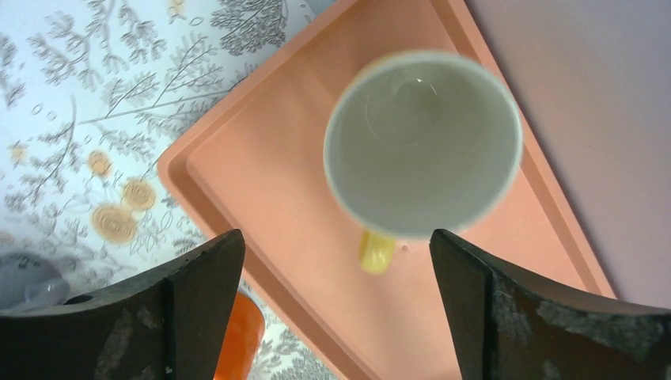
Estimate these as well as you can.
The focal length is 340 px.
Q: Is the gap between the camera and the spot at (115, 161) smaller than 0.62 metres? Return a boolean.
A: True
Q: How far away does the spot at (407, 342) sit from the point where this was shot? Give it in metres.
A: ~0.315 metres
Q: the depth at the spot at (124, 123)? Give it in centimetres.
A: ~26.5 centimetres
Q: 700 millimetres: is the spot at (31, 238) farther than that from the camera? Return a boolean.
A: False
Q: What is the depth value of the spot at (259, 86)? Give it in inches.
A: ~8.7 inches
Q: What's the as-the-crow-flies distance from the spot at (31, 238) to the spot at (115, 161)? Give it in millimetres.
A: ~124 millimetres
